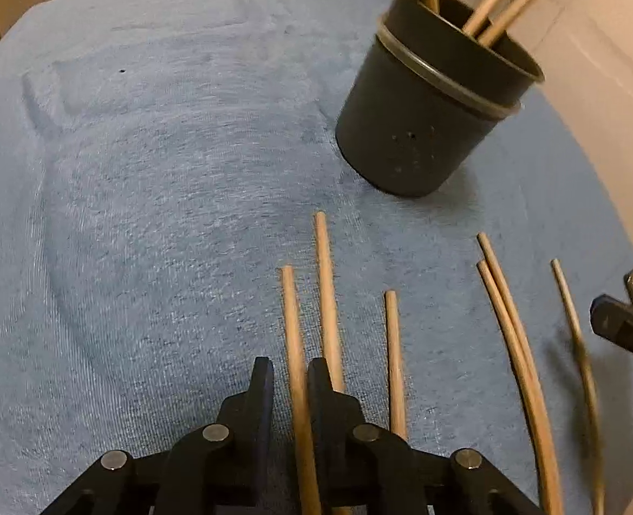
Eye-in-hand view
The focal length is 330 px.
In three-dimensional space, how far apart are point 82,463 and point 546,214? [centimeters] ~37.3 cm
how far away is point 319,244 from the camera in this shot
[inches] ~6.7 in
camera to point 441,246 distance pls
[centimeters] ~19.6 cm
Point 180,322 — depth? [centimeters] ~13.7 cm
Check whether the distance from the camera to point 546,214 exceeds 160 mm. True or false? True
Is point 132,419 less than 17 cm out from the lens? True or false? True
